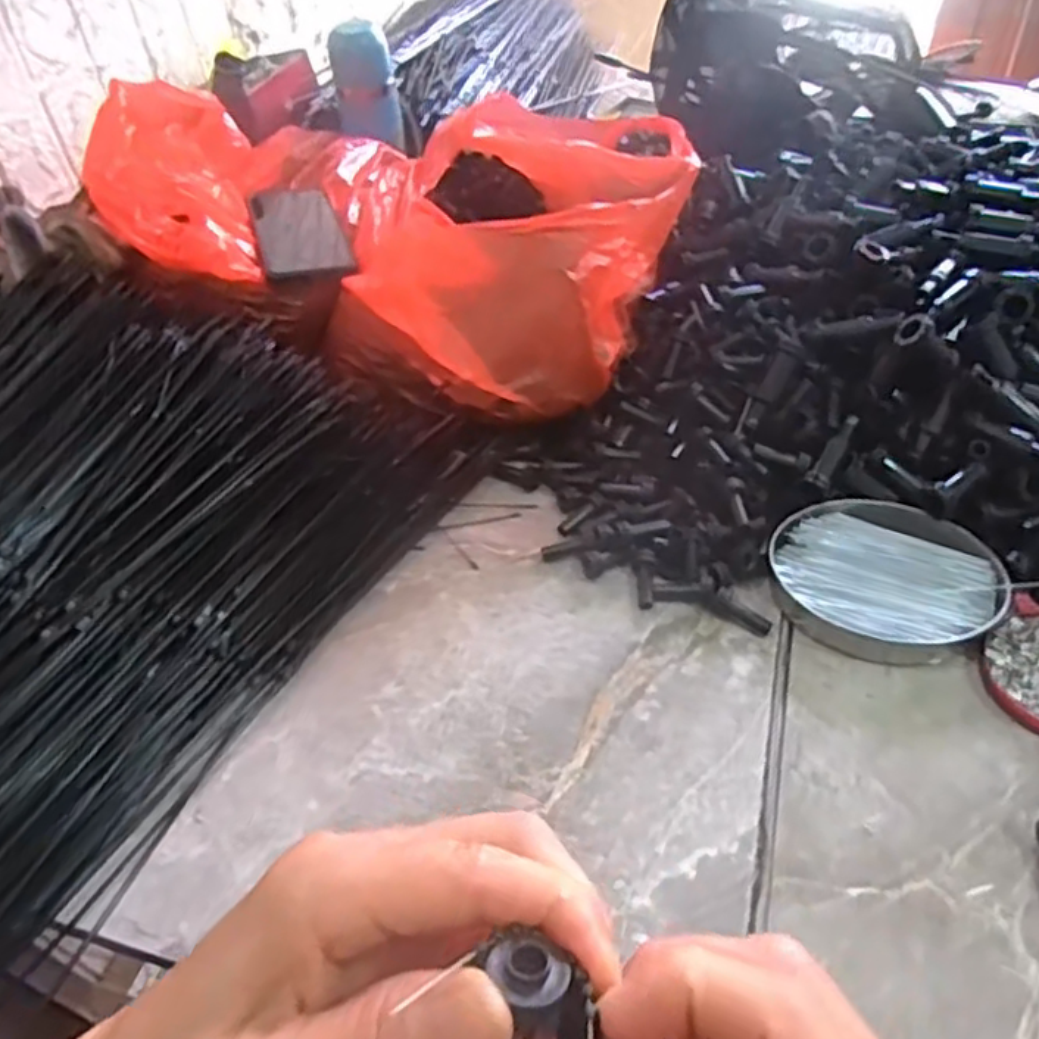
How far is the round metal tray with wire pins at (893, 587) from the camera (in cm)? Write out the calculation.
Edge pixels: (767, 559), (1009, 607)
Real size ≈ 15.6 cm
Apparent size = √((1009 − 767)² + (607 − 559)²) = 247 px
Focal length ≈ 840 px
Distance = focal length × real size / apparent size = 840 × 15.6 / 247 = 53.1 cm
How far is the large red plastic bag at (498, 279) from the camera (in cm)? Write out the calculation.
Edge pixels: (638, 115), (512, 420)
Real size ≈ 28.1 cm
Apparent size = √((638 − 512)² + (420 − 115)²) = 330 px
Distance = focal length × real size / apparent size = 840 × 28.1 / 330 = 71.5 cm
